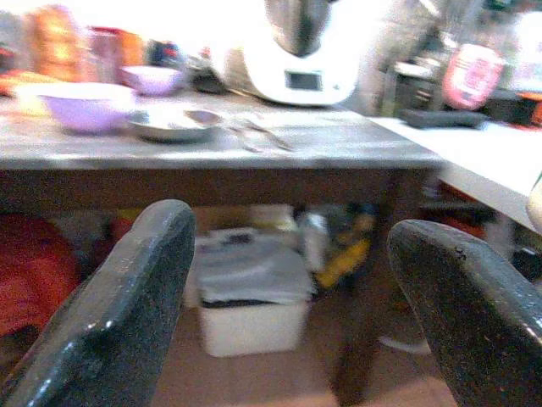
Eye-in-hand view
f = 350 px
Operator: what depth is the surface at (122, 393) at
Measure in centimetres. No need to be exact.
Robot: 6
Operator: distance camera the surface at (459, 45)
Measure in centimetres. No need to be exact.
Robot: 88
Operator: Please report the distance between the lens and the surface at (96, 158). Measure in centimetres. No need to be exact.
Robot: 47
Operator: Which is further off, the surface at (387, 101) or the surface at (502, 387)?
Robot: surface at (387, 101)
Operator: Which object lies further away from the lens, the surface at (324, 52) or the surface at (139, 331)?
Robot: surface at (324, 52)
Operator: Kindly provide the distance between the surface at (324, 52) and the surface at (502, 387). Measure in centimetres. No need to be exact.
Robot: 97
